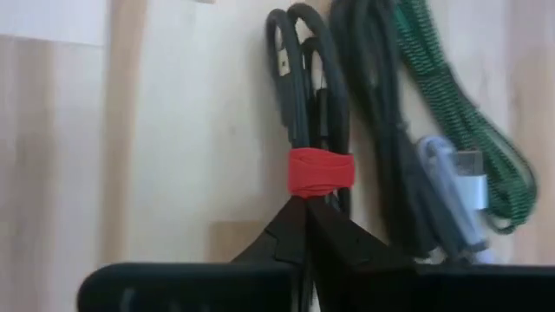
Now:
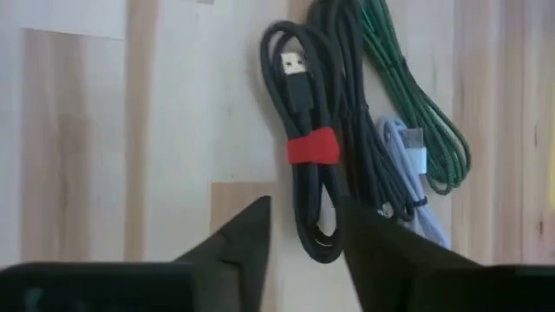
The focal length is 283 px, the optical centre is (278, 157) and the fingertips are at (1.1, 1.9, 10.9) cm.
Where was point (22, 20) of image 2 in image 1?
out of view
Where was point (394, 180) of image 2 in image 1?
[443, 217]
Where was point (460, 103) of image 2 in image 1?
[518, 121]
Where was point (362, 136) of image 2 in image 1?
[399, 162]
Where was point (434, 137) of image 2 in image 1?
[489, 161]
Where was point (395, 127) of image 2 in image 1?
[441, 150]
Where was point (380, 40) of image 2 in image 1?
[417, 42]
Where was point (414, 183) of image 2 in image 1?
[470, 221]
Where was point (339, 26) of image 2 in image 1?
[371, 28]
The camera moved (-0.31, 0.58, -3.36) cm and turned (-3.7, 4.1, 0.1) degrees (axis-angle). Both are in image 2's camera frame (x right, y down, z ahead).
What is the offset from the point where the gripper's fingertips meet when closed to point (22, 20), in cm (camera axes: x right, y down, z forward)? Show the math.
In image 1: out of view, so can't triangulate
Depth ≈ 13.1 cm
Right of the camera ≈ -12.0 cm
Down from the camera ≈ -6.4 cm
Offset = (right, down, depth) − fingertips = (-12.0, -6.4, 13.1) − (1.1, 1.9, 10.9) = (-13.1, -8.3, 2.2) cm
Between the fingers? no
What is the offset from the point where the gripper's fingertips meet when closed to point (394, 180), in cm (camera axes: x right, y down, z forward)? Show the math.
In image 1: (443, 217)
Lens distortion: small
With the camera's turn undone = (443, 217) rotated by (3.7, -4.1, -0.1) degrees = (415, 196)
Shift in x = 415 − 394 = 21 px
Pixels from centre = 415 − 278 = 137 px
Depth = (focal length × move right − pixels from centre × move ahead) / shift = (283 × (-0.31) − 137 × (-3.36)) / 21 = (-87.73 − (-460.32)) / 21 = 372.59 / 21 = 17.7 cm
Right of the camera = (x − centre x) × depth / focal length = (394 − 278) × 17.7 / 283 = 7.3 cm
Down from the camera = (y − centre y) × depth / focal length = (180 − 157) × 17.7 / 283 = 1.4 cm
Offset = (right, down, depth) − fingertips = (7.3, 1.4, 17.7) − (1.1, 1.9, 10.9) = (6.2, -0.5, 6.8) cm
Between the fingers? no
